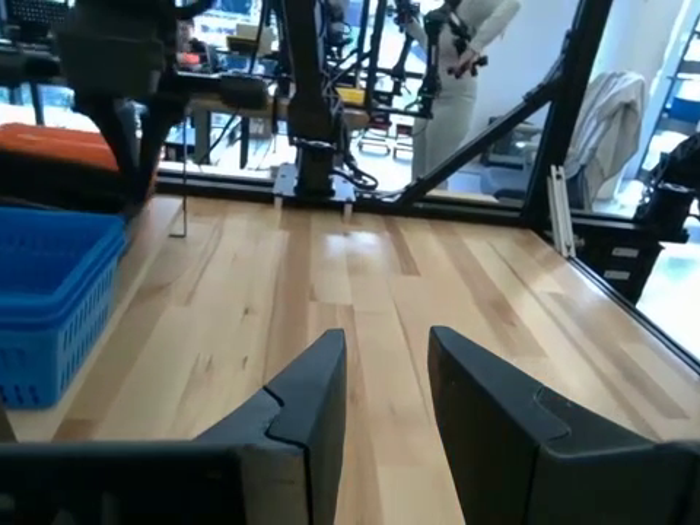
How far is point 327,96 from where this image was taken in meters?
0.642

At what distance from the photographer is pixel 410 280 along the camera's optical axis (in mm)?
550

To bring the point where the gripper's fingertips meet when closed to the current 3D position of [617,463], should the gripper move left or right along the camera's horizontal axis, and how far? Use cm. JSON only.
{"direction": "right", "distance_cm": 1.6}

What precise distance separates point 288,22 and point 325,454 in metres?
0.593

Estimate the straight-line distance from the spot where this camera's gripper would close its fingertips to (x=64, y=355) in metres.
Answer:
0.215

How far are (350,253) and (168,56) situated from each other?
1.158ft

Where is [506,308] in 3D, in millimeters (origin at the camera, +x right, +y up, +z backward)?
(172, -51, -520)

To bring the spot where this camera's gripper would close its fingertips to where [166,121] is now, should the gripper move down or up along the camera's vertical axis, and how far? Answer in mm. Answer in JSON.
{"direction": "up", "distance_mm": 118}

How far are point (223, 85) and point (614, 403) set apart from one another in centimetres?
39.0

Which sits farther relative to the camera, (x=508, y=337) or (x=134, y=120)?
(x=508, y=337)

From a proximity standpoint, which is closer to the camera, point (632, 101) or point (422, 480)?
point (422, 480)

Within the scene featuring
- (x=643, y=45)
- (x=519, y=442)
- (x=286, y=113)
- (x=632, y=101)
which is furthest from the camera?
(x=643, y=45)

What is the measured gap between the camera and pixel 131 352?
36.6 cm

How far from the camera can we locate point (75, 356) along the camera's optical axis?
0.268 m

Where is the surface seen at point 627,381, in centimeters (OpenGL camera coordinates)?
(24.7, -10.6, -42.0)

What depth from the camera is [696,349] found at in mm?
469

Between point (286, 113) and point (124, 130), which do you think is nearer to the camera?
point (124, 130)

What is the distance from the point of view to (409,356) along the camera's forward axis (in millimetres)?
413

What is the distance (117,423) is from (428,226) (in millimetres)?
536

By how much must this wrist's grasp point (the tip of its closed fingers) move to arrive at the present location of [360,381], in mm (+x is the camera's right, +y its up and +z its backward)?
(0, -74, -263)

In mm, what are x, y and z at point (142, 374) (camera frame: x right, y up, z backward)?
(-154, -82, -344)

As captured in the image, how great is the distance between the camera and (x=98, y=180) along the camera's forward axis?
1.371ft

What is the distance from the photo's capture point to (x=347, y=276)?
54.0 centimetres

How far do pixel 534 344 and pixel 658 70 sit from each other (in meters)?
4.177

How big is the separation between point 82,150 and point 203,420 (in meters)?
0.293

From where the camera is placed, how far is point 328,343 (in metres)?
0.096

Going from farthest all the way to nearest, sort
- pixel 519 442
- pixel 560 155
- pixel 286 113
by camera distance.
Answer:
pixel 560 155
pixel 286 113
pixel 519 442
